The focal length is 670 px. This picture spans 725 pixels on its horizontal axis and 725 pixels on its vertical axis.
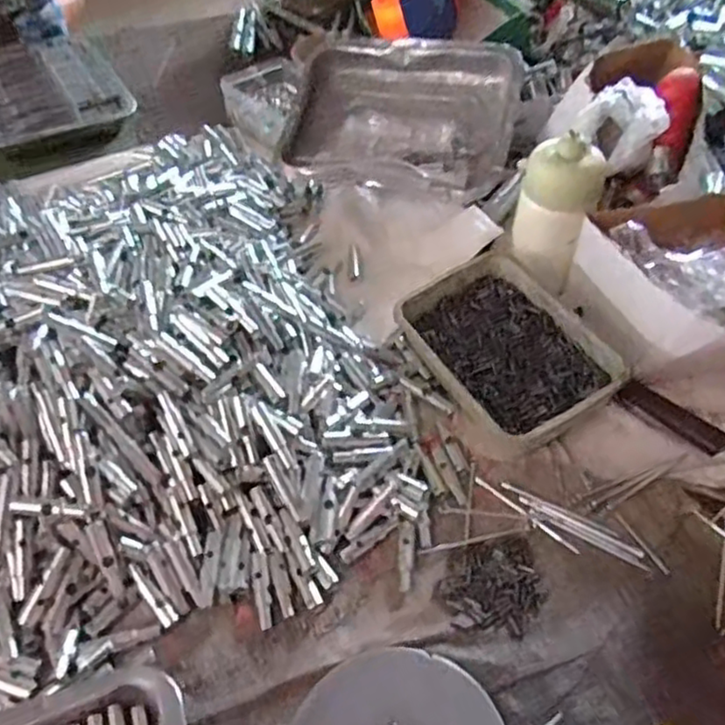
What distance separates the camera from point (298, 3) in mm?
1013

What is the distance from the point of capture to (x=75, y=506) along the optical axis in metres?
0.442

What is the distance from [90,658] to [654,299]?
0.476 meters

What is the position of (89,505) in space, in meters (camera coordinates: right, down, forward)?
(-0.181, 0.095, 0.446)

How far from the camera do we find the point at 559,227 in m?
0.587

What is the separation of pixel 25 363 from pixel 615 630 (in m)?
0.450

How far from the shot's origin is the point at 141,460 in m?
0.473

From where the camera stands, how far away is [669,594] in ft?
1.483

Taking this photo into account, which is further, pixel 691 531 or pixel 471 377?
pixel 471 377

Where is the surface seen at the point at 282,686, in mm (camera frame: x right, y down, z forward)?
(-50, 202, 419)

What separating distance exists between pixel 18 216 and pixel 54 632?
39.7 cm

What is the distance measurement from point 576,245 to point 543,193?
0.058m

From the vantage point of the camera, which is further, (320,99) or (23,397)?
(320,99)

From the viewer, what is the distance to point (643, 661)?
1.384 feet

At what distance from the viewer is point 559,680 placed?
0.414 m

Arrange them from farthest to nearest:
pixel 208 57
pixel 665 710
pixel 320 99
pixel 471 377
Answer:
pixel 208 57 → pixel 320 99 → pixel 471 377 → pixel 665 710

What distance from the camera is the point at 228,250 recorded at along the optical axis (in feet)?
1.921

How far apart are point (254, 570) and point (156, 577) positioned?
64 millimetres

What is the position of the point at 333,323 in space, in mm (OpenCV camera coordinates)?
(-27, -35, 607)

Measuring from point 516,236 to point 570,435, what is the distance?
194 mm

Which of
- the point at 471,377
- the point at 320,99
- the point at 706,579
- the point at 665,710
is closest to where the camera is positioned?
the point at 665,710

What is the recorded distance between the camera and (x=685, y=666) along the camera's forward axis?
420 millimetres
